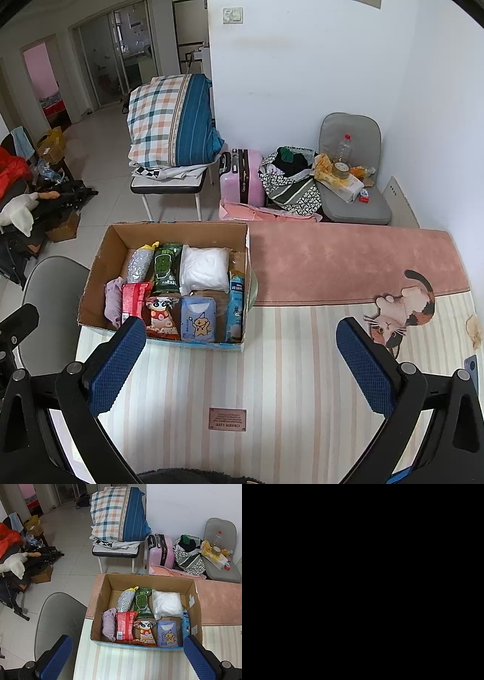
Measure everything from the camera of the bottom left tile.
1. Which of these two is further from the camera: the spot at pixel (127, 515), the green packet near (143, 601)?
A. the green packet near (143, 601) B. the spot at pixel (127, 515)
B
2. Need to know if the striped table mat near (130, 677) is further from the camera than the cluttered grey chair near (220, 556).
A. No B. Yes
A
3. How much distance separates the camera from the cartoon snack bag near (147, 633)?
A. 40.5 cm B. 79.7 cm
A
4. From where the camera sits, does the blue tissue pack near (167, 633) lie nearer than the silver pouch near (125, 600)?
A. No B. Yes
B
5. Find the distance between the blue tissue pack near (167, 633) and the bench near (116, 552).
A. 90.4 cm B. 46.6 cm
A
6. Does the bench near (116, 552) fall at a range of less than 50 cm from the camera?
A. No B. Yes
A
